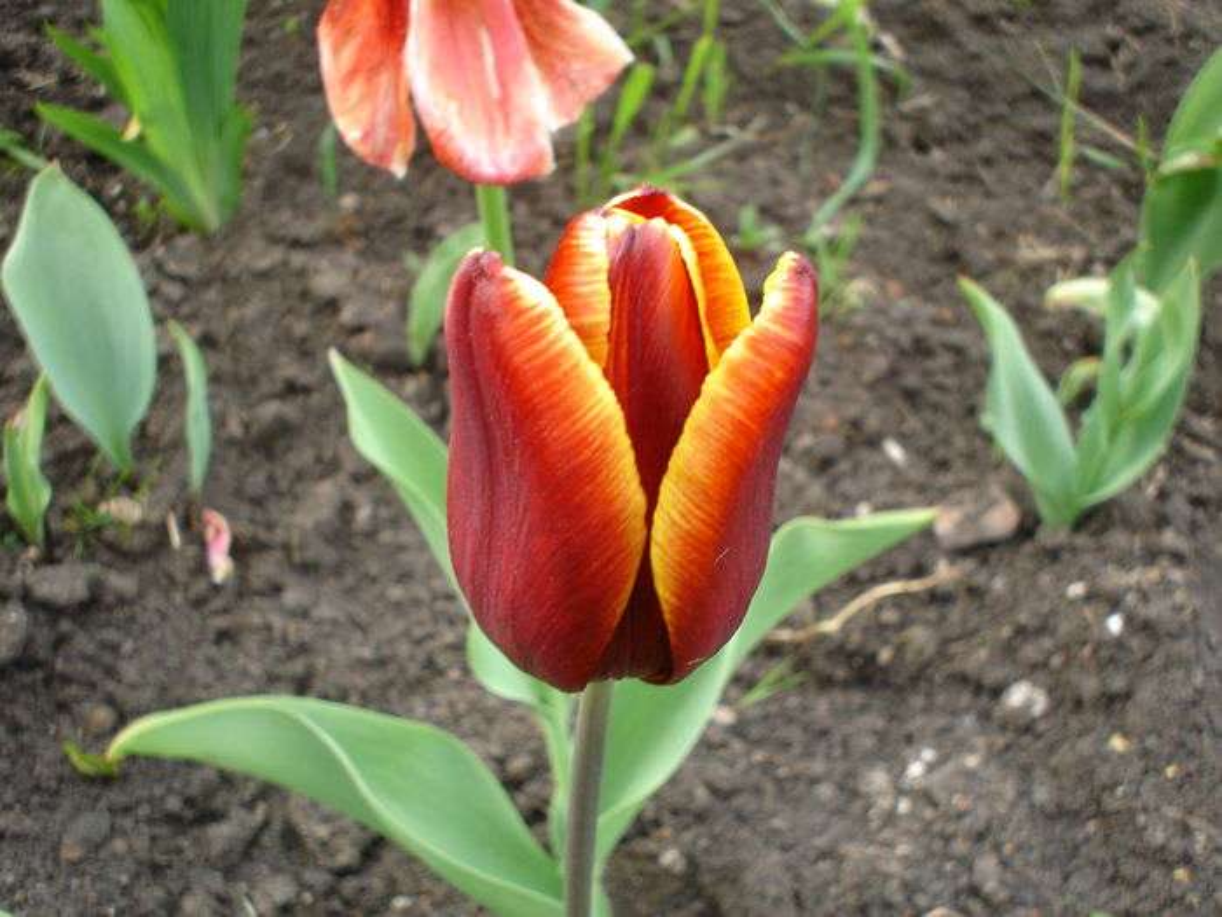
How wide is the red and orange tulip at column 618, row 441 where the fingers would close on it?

44 millimetres.

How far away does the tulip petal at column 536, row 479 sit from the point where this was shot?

333 millimetres.

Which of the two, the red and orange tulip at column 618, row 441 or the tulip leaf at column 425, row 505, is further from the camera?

The tulip leaf.

